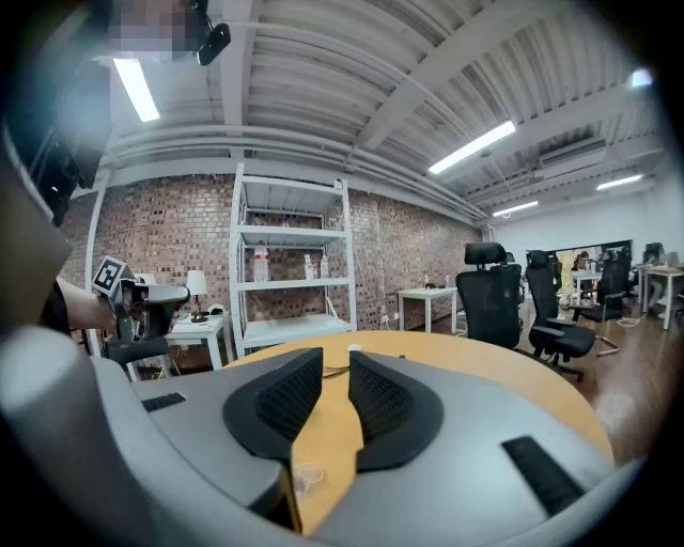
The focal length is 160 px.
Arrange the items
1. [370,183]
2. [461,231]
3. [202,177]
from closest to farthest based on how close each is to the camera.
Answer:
1. [202,177]
2. [370,183]
3. [461,231]

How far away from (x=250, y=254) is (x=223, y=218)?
508 mm

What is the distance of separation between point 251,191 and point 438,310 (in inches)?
130.87

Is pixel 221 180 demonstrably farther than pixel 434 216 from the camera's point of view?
No

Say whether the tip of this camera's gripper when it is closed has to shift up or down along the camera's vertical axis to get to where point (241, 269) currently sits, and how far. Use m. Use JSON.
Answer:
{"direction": "up", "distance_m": 0.079}

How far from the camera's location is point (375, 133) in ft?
4.759

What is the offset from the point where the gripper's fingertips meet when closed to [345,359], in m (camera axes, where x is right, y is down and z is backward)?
(0.024, 0.245, -0.408)

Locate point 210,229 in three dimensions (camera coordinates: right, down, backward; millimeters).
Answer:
(-1375, -455, -1401)

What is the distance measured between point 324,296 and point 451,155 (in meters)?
2.261

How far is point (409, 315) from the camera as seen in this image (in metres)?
2.378

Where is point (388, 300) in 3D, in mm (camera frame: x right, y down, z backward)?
(682, 407, -2248)

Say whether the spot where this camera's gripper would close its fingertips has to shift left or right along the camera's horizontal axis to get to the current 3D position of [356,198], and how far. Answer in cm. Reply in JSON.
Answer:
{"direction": "right", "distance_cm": 22.5}

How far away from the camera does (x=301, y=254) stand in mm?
1788

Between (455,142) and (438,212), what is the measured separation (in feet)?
4.816

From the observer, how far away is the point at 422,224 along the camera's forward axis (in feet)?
8.892

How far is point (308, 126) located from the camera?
1.535 meters

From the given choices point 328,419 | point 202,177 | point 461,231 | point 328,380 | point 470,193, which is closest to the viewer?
point 328,419

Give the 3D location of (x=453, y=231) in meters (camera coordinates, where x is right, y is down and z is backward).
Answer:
(2.555, -0.933, -3.178)

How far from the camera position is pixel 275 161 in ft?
5.564

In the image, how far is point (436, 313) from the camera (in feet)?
8.835

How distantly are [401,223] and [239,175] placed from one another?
228.5cm

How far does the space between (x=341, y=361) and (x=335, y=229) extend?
1702mm

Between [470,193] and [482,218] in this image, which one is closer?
[470,193]

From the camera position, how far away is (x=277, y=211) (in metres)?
1.624

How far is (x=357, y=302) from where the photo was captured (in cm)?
204.3

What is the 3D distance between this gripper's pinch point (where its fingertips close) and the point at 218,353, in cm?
120.1

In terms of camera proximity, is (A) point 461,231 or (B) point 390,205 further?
(A) point 461,231
